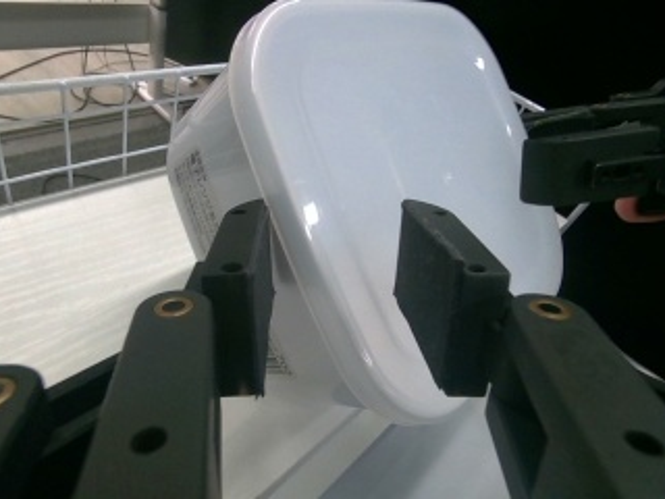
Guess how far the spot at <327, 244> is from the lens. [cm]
Around 13.4 cm

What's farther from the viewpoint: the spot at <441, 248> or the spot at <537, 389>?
The spot at <441, 248>

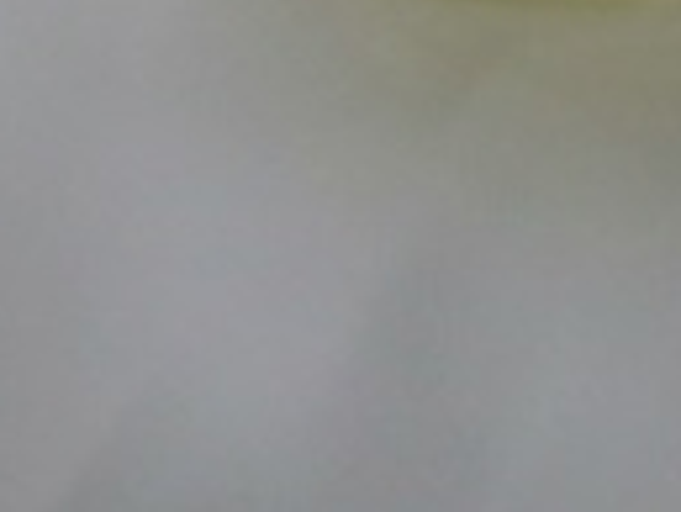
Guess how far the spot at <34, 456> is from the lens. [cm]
Around 14.6 cm

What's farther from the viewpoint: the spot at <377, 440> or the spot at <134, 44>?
The spot at <134, 44>

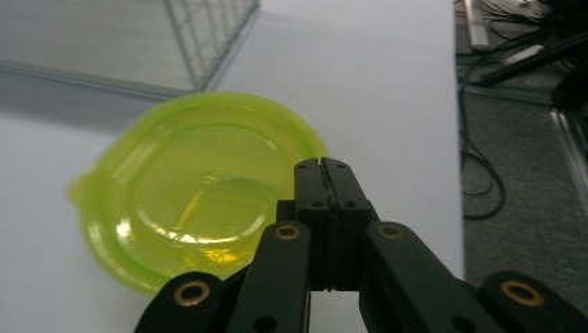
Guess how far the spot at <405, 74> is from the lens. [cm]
Around 26.8 cm

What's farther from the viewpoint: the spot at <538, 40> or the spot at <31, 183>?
The spot at <538, 40>

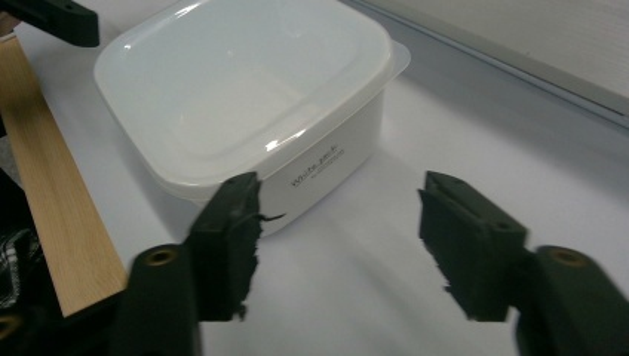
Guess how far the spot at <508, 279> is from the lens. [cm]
Around 6.9 cm

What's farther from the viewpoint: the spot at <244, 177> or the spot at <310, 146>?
The spot at <310, 146>

